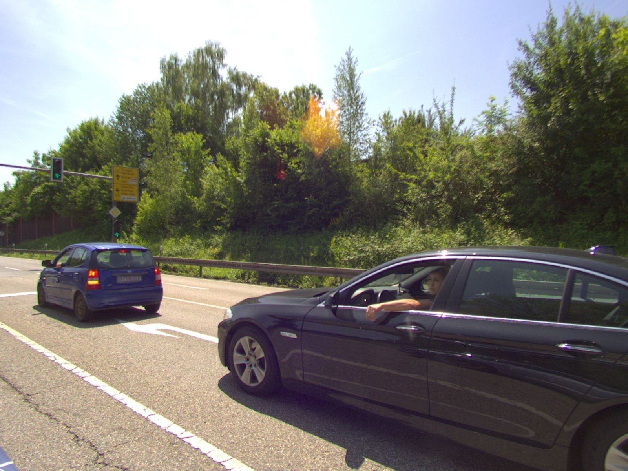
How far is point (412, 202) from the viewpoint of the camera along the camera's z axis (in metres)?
16.1

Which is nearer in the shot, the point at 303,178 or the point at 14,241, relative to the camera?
the point at 303,178

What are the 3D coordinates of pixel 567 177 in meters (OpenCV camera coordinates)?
(7.57, -1.70, 12.37)

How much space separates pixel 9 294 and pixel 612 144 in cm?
1704

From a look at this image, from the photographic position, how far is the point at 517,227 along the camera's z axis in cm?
1356

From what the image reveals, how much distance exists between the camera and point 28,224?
47276 mm

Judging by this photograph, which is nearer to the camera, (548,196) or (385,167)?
(548,196)

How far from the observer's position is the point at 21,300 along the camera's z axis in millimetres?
9104

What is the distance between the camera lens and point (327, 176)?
18723mm

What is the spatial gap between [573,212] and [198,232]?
18.3 metres

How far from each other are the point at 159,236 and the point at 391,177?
16.7 metres

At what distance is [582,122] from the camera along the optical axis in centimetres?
1161

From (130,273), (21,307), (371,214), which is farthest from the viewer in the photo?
(371,214)

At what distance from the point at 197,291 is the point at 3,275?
34.9 feet

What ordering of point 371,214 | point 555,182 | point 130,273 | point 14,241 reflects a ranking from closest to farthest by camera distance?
point 130,273, point 555,182, point 371,214, point 14,241

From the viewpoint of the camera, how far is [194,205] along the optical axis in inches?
964

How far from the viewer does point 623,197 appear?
11603mm

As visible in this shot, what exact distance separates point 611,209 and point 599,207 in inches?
11.2

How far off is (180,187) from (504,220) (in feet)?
78.5

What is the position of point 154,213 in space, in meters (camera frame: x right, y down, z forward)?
(-11.86, -1.60, 28.33)

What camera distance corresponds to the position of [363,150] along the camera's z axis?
741 inches

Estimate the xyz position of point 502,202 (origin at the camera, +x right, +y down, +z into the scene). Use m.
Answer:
(6.53, -1.12, 14.20)
